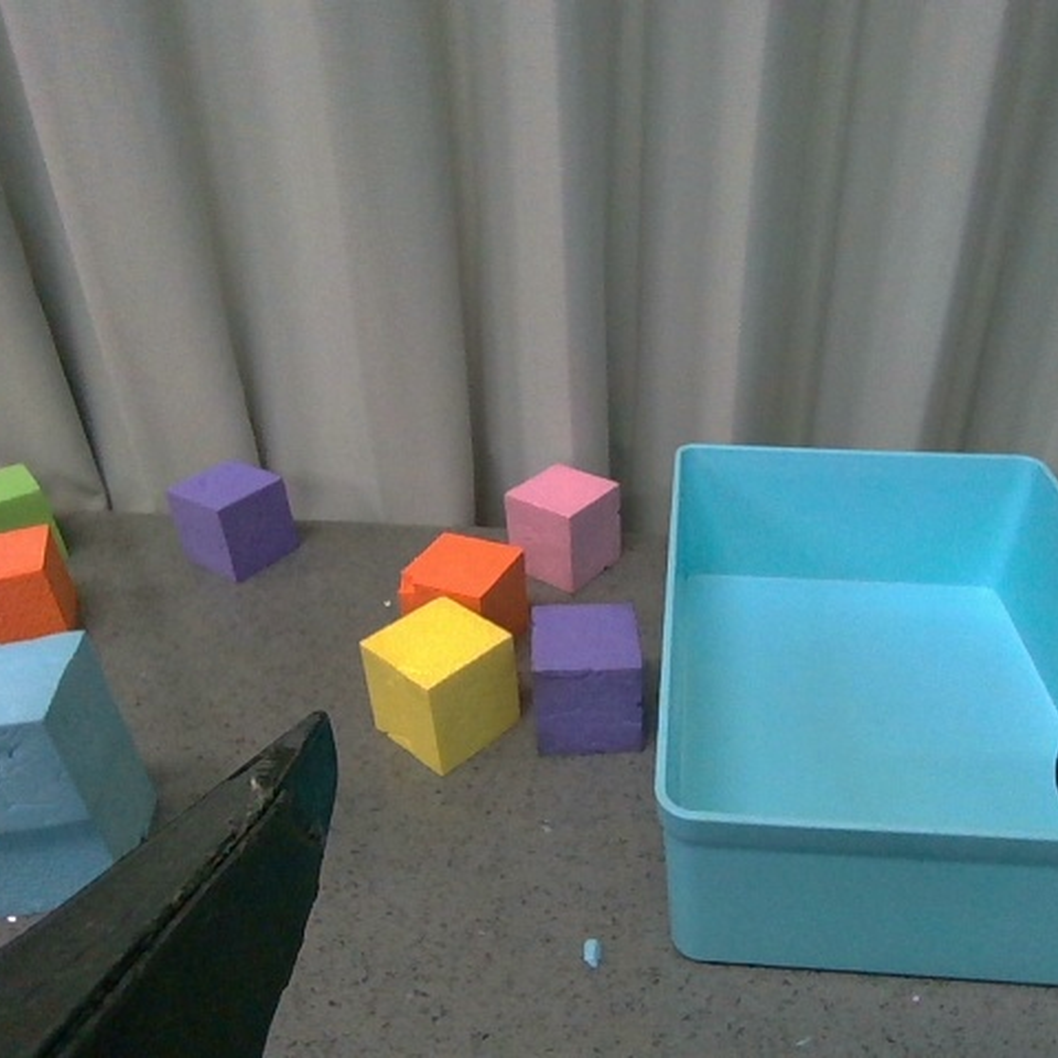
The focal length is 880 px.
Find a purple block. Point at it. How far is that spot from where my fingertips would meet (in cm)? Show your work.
Where the fingertips would meet: pixel (676, 737), depth ~ 10.0 cm
Purple block: pixel (232, 512), depth ~ 62.4 cm
Ahead = object depth - fingertip depth = 62.4 - 10.0 = 52.4 cm
Right of the fingertips ~ -27.5 cm
Down from the fingertips ~ -4.2 cm
Distance = sqrt(ahead**2 + right**2 + down**2) = sqrt(52.4**2 + (-27.5)**2 + (-4.2)**2) = 59.3 cm
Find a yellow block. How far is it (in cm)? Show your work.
Position in the image: (441, 666)
Edge pixels: (401, 617), (487, 746)
Apparent span = sqrt((487 - 401)**2 + (746 - 617)**2) = 155 px
Actual span ~ 8.5 cm
Depth = focal length * actual span / apparent span = 880 * 8.5 / 155 = 48.3 cm
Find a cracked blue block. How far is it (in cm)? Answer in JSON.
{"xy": [25, 776], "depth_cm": 35.8}
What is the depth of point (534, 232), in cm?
59.4
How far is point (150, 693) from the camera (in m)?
0.537
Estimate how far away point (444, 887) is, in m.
0.411
